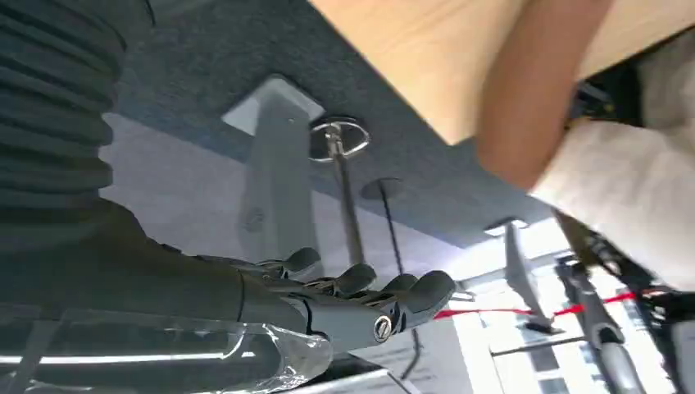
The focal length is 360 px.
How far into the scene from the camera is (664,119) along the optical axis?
50.3 cm

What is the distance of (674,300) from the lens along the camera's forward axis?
4.556ft

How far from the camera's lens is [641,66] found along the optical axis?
1.821 ft

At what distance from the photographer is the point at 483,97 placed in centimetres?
43.7

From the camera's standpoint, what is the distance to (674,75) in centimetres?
50.3

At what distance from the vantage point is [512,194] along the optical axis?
287.8cm

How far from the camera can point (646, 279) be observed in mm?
1460

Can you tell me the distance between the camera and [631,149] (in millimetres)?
440

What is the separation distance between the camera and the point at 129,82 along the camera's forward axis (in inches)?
48.21
